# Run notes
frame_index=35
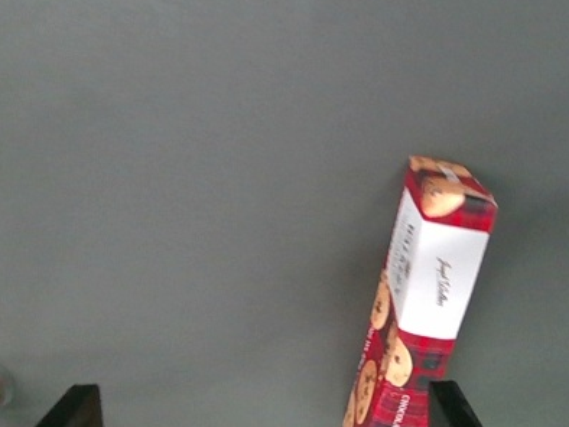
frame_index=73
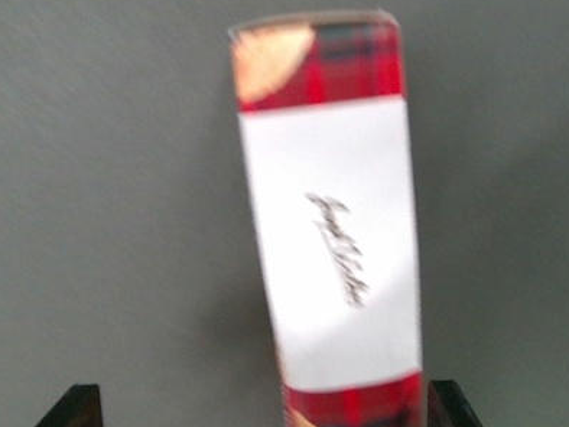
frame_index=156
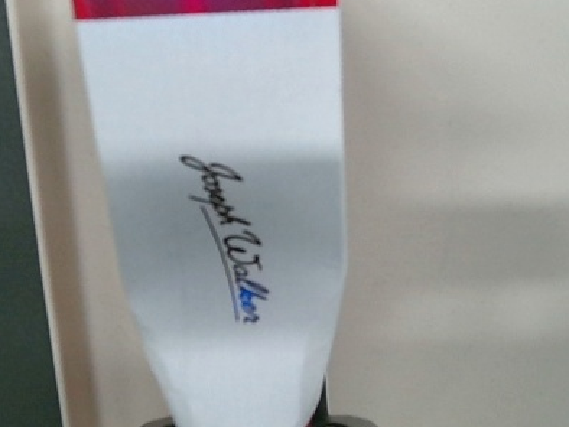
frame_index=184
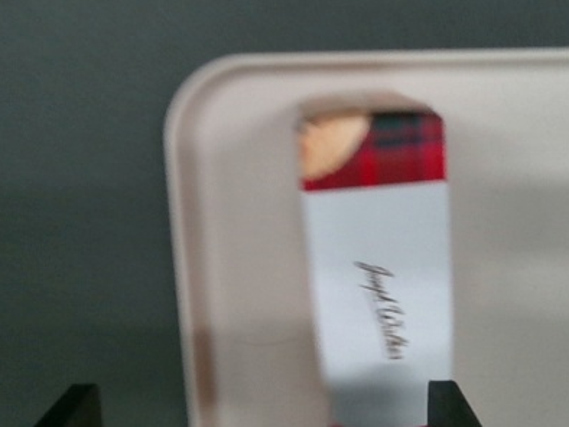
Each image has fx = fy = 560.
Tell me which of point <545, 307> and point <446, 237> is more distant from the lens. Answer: point <545, 307>
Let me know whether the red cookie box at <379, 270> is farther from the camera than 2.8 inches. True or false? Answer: True
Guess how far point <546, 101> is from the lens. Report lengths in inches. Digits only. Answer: 8.4
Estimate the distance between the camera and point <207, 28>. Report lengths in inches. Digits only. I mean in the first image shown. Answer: 15.2
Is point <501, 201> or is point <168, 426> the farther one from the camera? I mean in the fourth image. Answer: point <168, 426>
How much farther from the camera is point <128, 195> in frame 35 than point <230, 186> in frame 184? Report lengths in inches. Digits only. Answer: 7.8
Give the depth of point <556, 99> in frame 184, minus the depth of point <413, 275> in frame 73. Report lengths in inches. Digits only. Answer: 2.6
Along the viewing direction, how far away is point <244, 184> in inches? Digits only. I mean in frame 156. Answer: 3.8
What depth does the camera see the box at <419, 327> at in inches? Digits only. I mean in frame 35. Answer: 13.9
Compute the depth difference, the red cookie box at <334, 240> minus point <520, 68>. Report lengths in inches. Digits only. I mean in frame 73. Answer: -2.9
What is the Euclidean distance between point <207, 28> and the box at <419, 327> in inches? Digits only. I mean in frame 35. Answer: 9.7
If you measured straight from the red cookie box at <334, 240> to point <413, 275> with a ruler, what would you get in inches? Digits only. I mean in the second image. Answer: 1.0
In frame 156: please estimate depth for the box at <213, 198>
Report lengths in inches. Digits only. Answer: 3.8
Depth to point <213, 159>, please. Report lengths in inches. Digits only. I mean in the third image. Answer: 3.7
